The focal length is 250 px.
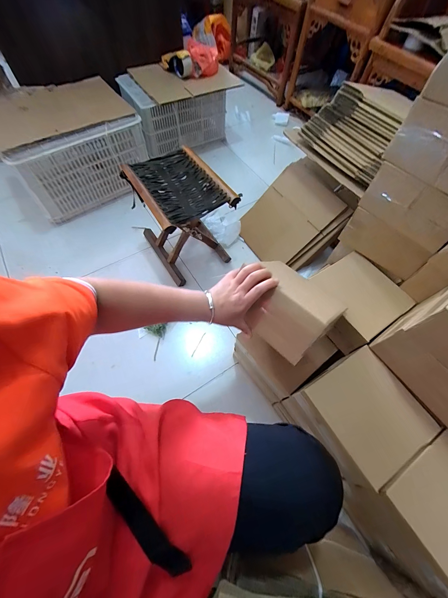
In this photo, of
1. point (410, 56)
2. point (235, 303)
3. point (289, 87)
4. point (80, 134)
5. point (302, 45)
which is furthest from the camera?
point (289, 87)

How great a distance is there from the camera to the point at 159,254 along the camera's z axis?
101.0 centimetres

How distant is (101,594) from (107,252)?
43.62 inches

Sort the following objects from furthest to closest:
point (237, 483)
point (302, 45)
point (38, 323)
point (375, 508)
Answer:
1. point (302, 45)
2. point (375, 508)
3. point (237, 483)
4. point (38, 323)

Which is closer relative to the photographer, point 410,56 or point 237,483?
point 237,483

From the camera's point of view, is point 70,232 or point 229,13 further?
point 229,13

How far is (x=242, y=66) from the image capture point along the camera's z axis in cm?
169.2

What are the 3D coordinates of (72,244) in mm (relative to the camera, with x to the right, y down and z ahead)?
(-693, -251, 1133)

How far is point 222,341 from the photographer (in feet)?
2.866

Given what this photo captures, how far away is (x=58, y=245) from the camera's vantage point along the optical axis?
3.736ft

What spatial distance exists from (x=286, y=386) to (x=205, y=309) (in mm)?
364

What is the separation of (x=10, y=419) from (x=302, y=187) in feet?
3.408

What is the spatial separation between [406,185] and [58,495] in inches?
27.98

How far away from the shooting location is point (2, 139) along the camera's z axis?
3.565ft

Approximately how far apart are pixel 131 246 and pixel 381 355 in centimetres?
99.7

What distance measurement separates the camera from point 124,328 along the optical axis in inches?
16.01

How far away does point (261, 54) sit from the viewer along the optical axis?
1766 millimetres

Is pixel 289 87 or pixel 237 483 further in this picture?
pixel 289 87

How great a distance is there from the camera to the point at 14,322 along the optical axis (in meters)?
0.185

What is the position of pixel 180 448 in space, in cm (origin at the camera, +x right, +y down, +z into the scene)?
(-6.3, 21.6, 36.0)

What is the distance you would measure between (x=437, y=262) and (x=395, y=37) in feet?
3.653

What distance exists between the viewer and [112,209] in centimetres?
111.6

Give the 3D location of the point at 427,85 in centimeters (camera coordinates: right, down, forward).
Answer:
(34.8, -36.4, 42.3)
